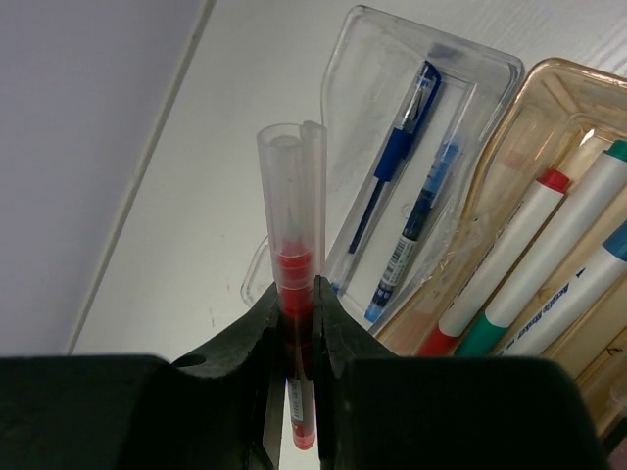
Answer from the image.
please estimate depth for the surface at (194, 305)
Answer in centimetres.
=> 38.9
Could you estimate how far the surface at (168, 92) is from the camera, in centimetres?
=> 40.7
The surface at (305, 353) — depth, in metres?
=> 0.119
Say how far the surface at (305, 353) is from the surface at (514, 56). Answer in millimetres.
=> 167
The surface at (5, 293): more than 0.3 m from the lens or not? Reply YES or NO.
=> YES
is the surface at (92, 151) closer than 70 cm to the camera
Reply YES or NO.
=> YES
